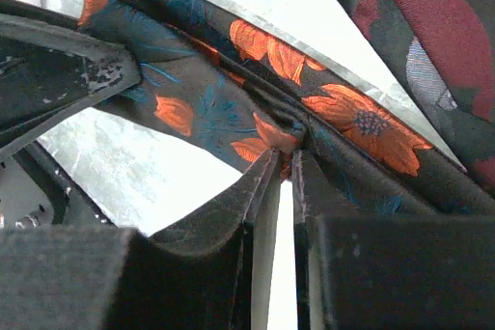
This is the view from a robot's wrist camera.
From the lens, the narrow orange-flower strip at (348, 109) is about 13.6 cm away.
The estimated length of the narrow orange-flower strip at (348, 109) is 3.5 cm.
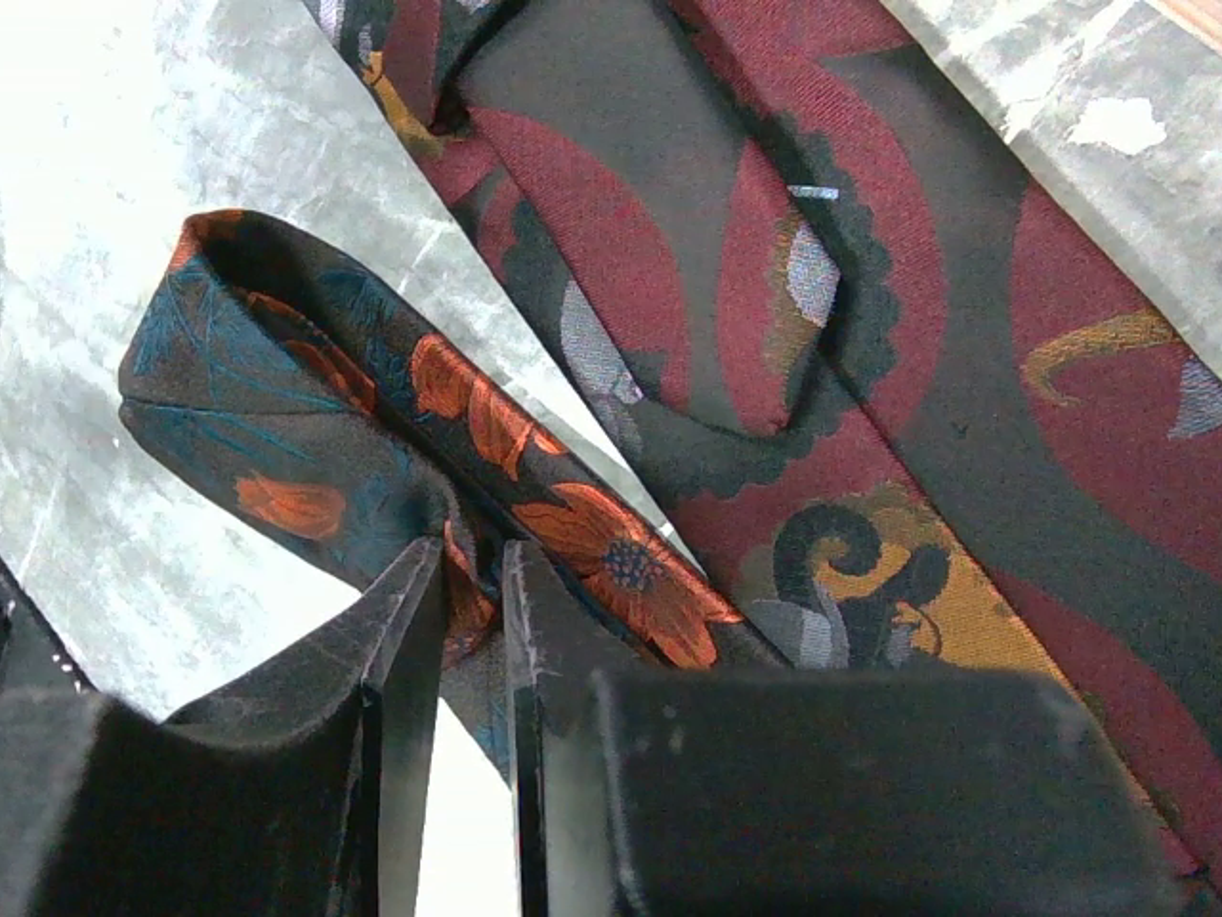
From the lens, the narrow orange-flower strip at (646, 587) is about 13.5 cm away.
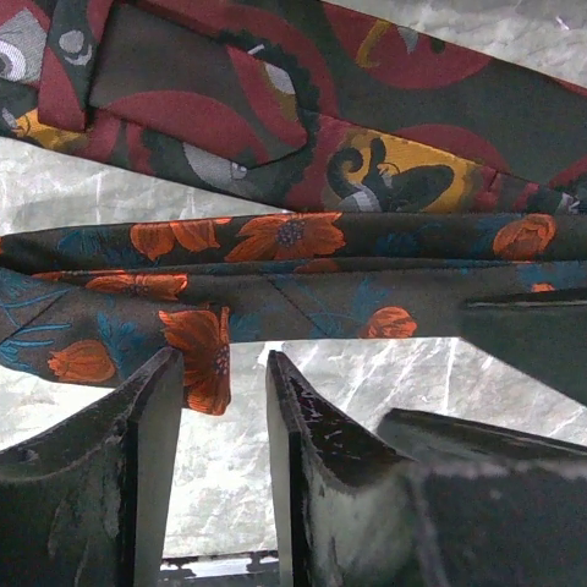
From the lens, the narrow orange-flower strip at (286, 237) is about 19.3 cm away.
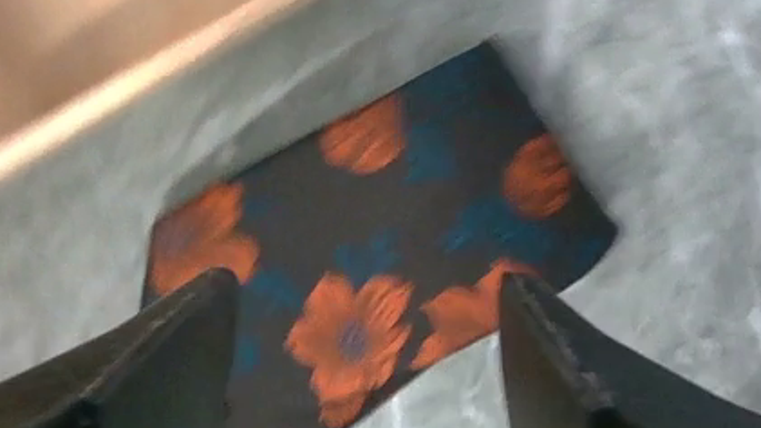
From the lens, the narrow orange-flower strip at (347, 334) is about 23.0 cm away.
